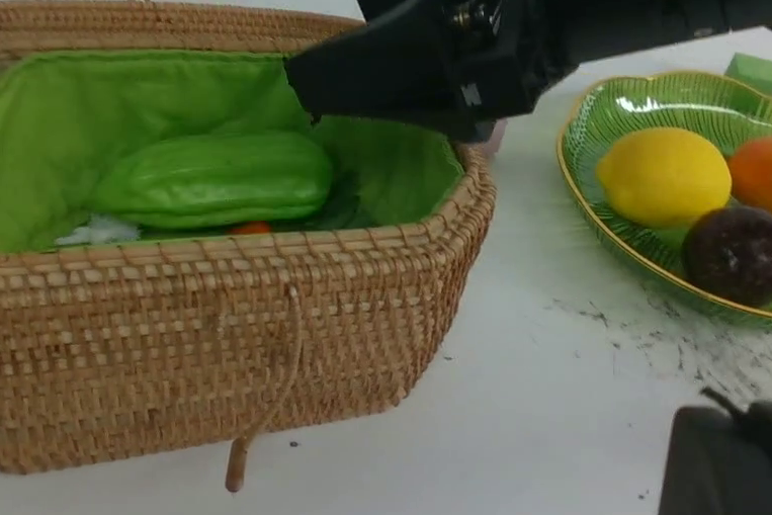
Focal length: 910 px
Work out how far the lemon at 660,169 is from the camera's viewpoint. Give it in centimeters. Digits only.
55.7
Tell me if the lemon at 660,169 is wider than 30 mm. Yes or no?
Yes.
